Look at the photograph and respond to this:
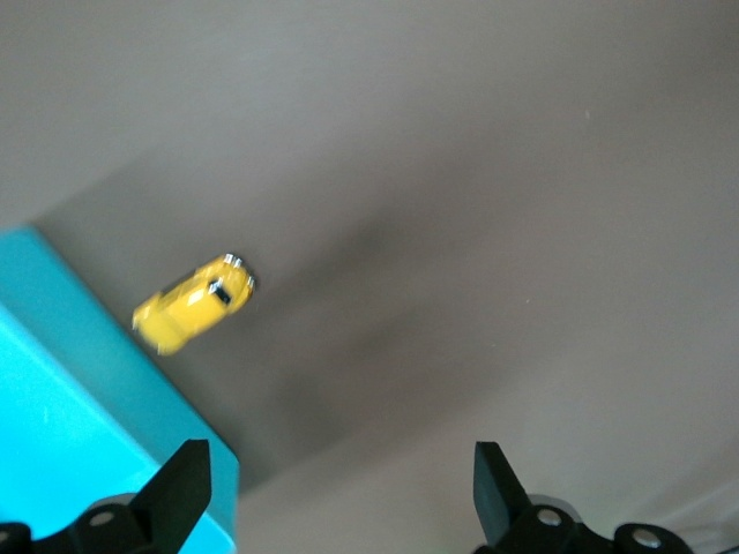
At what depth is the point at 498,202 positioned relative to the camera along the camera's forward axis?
41.2 cm

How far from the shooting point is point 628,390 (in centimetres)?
51.5

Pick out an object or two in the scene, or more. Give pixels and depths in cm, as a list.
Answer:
- car [193, 301]: 36.9 cm

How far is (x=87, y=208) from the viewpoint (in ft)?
1.193

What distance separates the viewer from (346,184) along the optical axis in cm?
38.7

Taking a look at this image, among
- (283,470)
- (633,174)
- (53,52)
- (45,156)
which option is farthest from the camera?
(283,470)

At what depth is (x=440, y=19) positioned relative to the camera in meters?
0.351

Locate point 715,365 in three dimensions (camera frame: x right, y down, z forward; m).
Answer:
(0.402, 0.098, 0.521)

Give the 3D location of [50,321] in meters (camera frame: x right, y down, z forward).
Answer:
(-0.237, 0.029, 0.325)

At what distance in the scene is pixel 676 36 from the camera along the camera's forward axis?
382mm

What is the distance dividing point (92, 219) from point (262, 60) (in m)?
0.191

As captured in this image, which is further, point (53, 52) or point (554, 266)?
point (554, 266)

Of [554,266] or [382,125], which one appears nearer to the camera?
[382,125]

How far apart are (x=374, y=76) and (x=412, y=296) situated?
0.647 ft

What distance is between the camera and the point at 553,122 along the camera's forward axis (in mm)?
393

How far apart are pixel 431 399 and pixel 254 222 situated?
0.260 meters

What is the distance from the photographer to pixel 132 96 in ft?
1.114

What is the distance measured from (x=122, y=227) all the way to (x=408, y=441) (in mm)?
356
